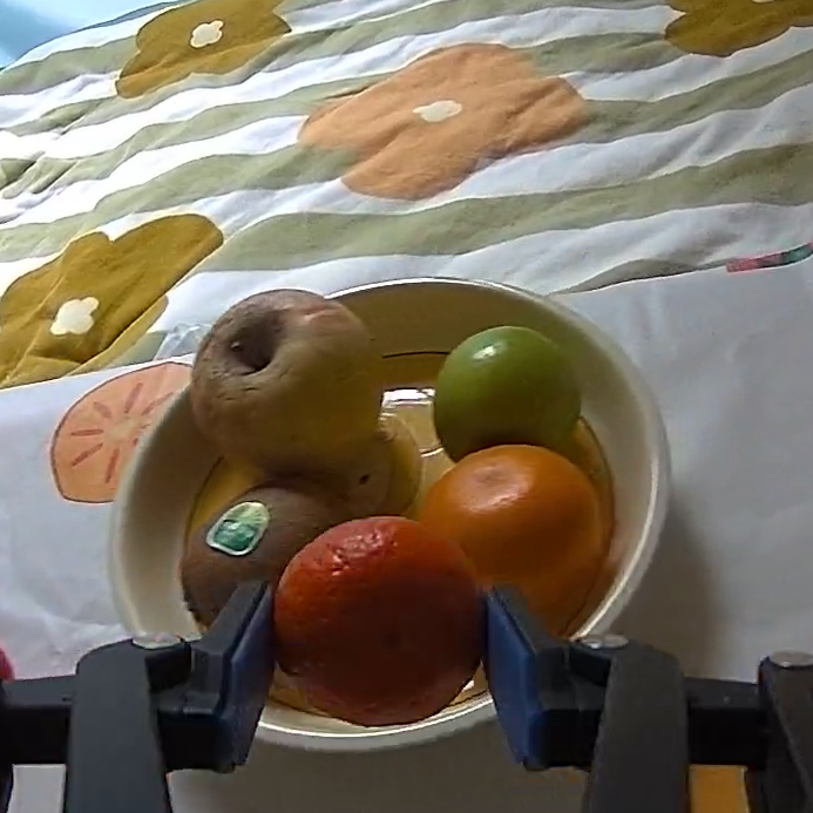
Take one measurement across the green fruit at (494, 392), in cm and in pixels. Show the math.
Real size ~ 5.2 cm
Endpoints: (434, 396), (581, 387)
Size in the image = sqrt((581 - 434)**2 + (396 - 387)**2) = 147 px
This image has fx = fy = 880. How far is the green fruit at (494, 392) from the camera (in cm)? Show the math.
Distance = focal length * real size / size in the image = 880 * 5.2 / 147 = 31.1 cm
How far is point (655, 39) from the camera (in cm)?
88.6
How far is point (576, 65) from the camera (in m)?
0.882
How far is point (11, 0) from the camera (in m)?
1.512
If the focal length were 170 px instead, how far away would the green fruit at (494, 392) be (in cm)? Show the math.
Distance = focal length * real size / size in the image = 170 * 5.2 / 147 = 6.0 cm
